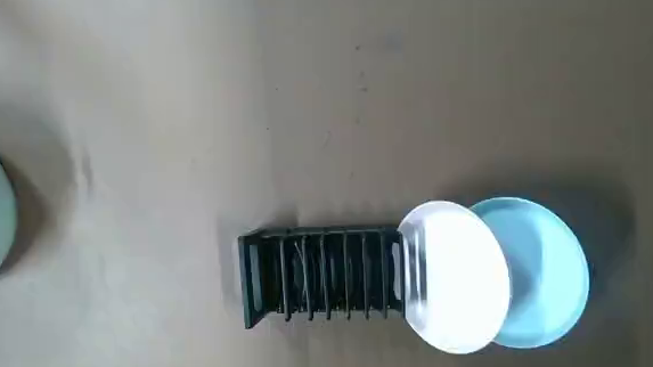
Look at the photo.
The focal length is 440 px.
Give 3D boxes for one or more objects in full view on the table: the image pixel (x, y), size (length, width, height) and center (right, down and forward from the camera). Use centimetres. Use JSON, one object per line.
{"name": "black dish rack", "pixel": [345, 270], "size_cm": [20.8, 12.0, 6.5], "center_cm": [-0.1, 11.9, 58.7]}

